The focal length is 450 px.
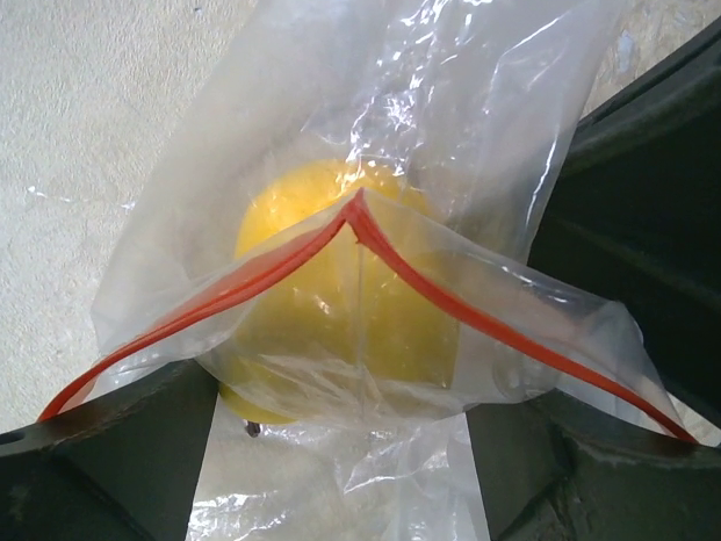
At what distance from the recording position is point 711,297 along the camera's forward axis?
7.4 cm

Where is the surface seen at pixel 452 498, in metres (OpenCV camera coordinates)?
(0.041, 0.101, 0.197)

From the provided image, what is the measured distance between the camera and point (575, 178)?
0.268 ft

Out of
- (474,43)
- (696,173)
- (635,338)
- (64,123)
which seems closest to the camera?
(696,173)

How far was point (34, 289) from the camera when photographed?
143 mm

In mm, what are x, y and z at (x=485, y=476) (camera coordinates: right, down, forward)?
(32, 53, 114)

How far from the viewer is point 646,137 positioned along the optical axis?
67mm

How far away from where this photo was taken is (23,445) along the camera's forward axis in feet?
0.224

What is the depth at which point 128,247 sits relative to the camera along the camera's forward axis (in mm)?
148

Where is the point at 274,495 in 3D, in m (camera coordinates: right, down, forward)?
(-0.034, 0.089, 0.178)

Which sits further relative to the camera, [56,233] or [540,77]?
[540,77]

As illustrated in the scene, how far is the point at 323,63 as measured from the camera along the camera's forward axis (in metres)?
0.151

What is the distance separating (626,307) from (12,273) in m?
0.171

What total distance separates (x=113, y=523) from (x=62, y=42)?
131 millimetres

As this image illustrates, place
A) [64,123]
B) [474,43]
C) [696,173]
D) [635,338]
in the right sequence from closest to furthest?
[696,173]
[635,338]
[64,123]
[474,43]

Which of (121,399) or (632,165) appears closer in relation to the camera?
(632,165)

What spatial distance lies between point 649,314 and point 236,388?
9.8 cm

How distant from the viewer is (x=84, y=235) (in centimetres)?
14.4

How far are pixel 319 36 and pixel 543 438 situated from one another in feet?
0.447

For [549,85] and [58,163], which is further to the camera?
[549,85]

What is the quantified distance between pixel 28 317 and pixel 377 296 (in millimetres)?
119

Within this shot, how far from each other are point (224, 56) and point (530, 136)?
111mm

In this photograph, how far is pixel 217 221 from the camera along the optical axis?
15.2cm
